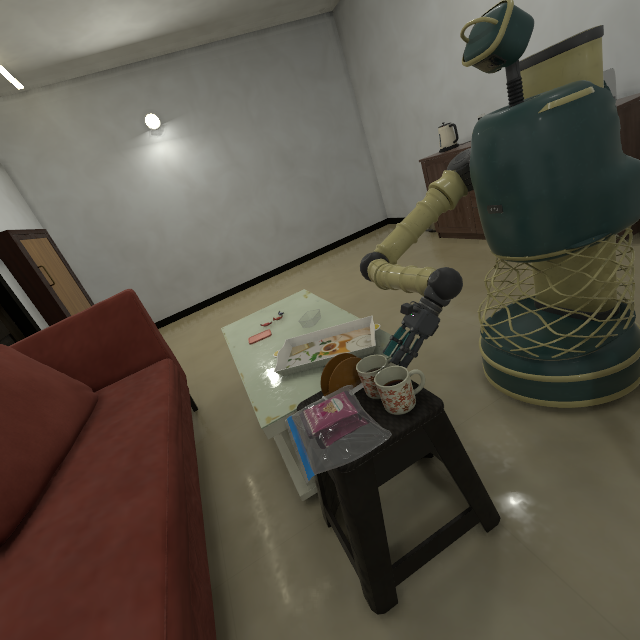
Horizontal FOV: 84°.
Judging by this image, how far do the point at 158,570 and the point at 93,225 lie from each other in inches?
164.62

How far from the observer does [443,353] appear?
6.169 feet

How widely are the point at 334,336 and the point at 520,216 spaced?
0.818 m

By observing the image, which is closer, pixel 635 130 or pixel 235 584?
pixel 235 584

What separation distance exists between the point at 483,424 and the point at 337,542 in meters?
0.696

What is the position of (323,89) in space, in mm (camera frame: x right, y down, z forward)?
(45, -2948, 4514)

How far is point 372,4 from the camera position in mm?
3729

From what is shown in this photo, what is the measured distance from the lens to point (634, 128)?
2.087 m

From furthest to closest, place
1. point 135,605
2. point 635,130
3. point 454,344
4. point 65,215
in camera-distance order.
point 65,215 > point 635,130 > point 454,344 > point 135,605

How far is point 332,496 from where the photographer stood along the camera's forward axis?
1.208 m

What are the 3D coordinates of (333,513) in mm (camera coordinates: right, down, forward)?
(47, 669, 1220)

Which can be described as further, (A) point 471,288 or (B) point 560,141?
(A) point 471,288

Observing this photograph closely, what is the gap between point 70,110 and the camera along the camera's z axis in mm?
3627

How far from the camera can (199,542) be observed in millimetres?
994

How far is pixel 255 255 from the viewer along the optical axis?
4692mm

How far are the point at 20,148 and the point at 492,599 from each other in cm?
498.8

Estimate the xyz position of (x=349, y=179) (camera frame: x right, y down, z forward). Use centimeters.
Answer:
(41.2, -196.4, 493.2)

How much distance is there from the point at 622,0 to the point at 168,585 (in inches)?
136.18

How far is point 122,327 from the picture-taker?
6.216 feet

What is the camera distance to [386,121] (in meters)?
4.361

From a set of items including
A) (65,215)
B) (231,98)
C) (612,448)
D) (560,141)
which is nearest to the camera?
(560,141)

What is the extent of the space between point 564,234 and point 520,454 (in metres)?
0.741

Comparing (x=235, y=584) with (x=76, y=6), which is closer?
(x=235, y=584)
